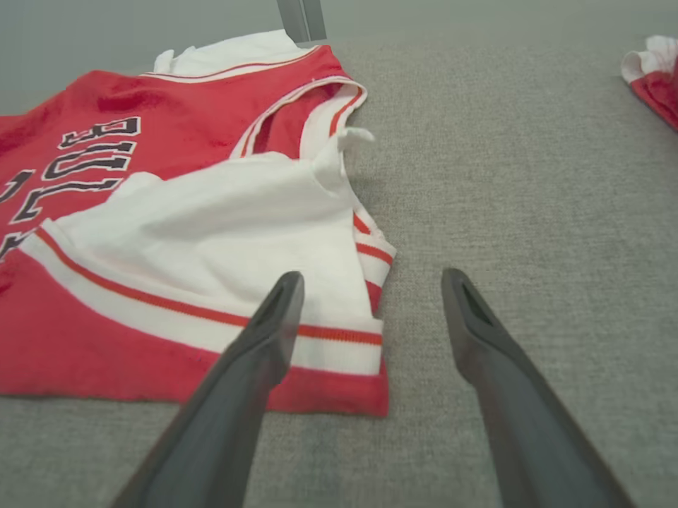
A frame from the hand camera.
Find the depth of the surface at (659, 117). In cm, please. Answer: ~16.7cm
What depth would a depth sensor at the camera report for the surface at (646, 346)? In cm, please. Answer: ~10.4cm
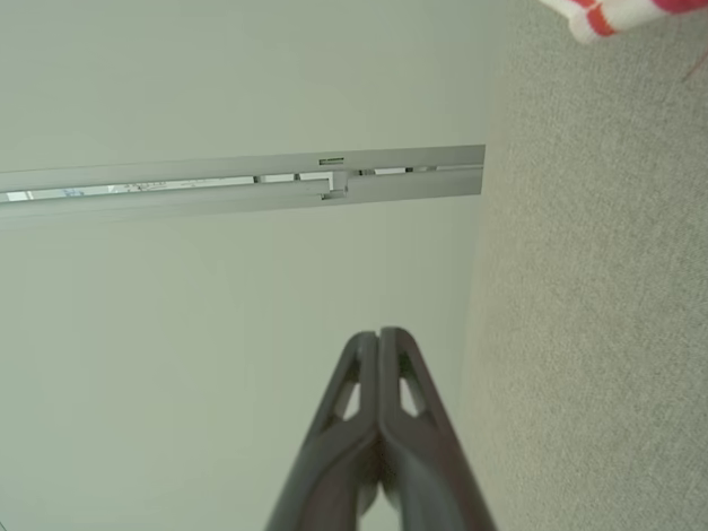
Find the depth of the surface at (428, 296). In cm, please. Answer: ~91.0cm
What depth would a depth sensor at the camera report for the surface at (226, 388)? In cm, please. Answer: ~98.0cm
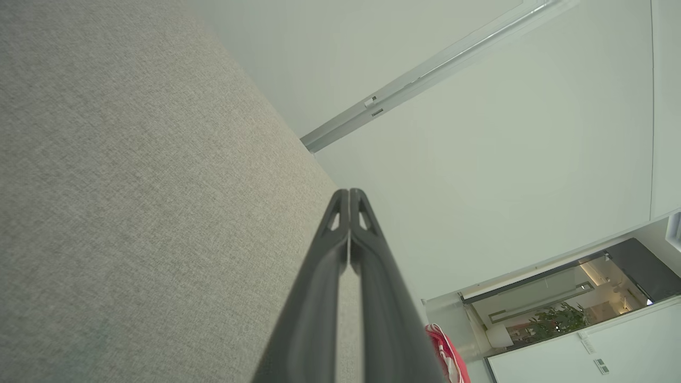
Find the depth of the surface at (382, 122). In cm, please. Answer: ~79.1cm
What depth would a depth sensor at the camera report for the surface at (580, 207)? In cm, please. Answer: ~96.2cm
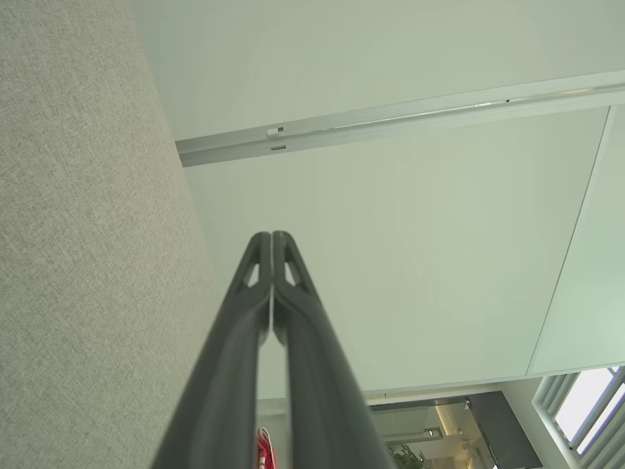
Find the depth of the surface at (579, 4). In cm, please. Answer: ~66.5cm
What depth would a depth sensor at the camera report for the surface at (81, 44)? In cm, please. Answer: ~22.6cm
